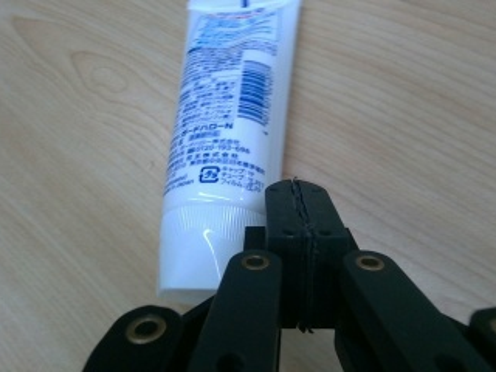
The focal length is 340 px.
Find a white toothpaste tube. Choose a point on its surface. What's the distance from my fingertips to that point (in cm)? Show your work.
Where the fingertips would meet: at (291, 205), depth ≈ 11.2 cm
White toothpaste tube: at (230, 129), depth ≈ 12.7 cm
Forward = object depth − fingertip depth = 12.7 − 11.2 = 1.5 cm
Right of the fingertips ≈ -2.2 cm
Down from the fingertips ≈ -2.8 cm
Total distance = √(forward² + right² + down²) = √(1.5² + (-2.2)² + (-2.8)²) = 3.9 cm
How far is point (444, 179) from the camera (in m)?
0.135
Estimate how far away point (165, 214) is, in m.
0.125
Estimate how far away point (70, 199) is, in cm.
15.2
